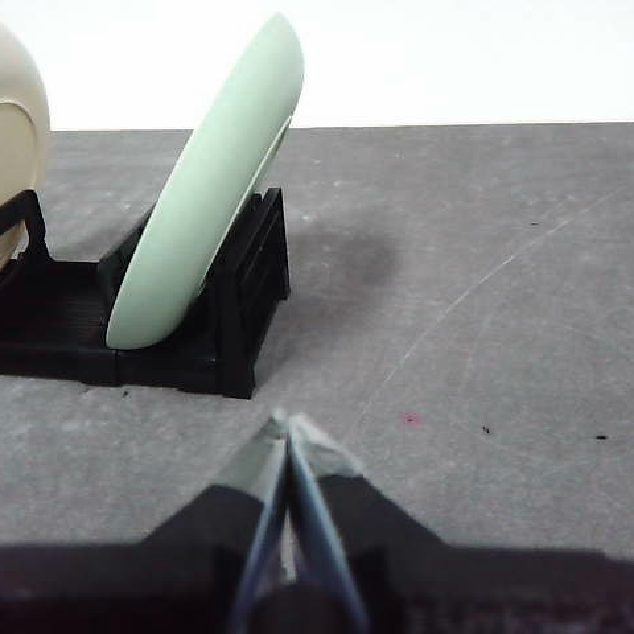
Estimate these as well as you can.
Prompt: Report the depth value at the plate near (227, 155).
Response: Maybe 24.8 centimetres.

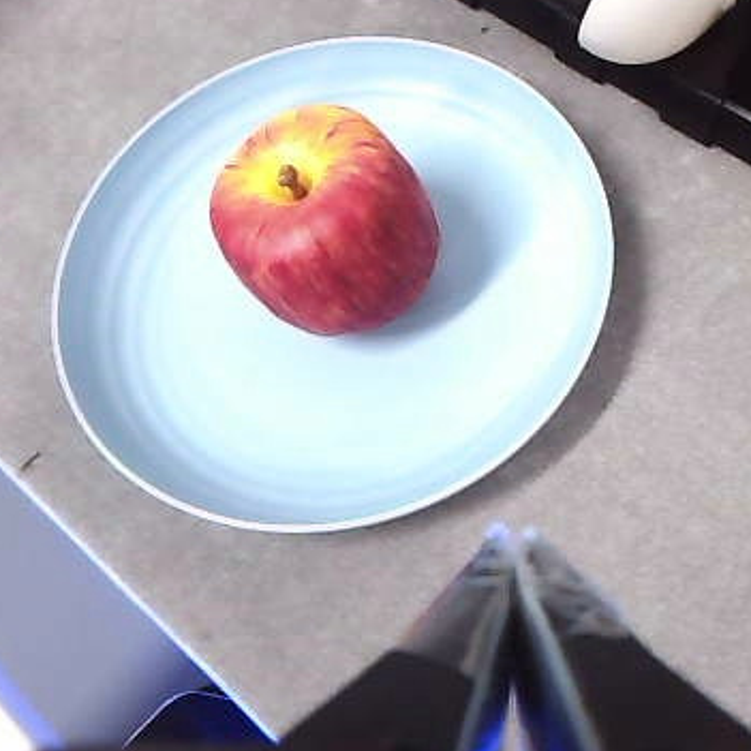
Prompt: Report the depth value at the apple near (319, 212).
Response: Maybe 29.5 centimetres.

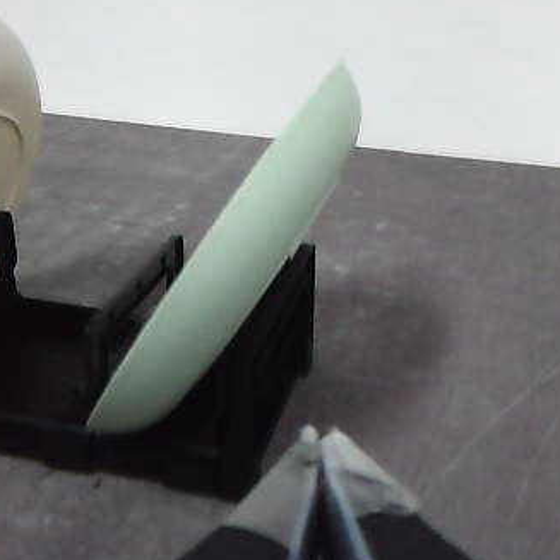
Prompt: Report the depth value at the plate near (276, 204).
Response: Maybe 27.2 centimetres.

